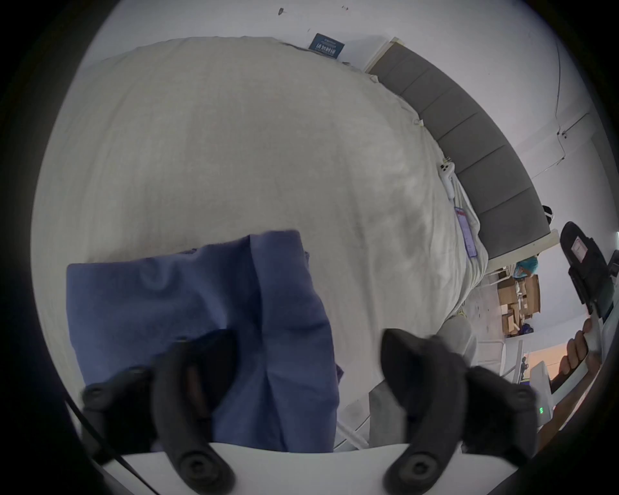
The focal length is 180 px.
The depth of point <326, 208> is 0.217 meters.
The depth of point <417, 297> is 0.255 meters.
The depth of point <170, 153> is 0.146 meters.
The depth of point <441, 171> is 0.462 meters.
The depth of point <309, 190> is 0.214 meters.
The depth of point <181, 328> is 0.111 meters.
From where the picture was taken, point <423, 208> is about 0.340 meters away.
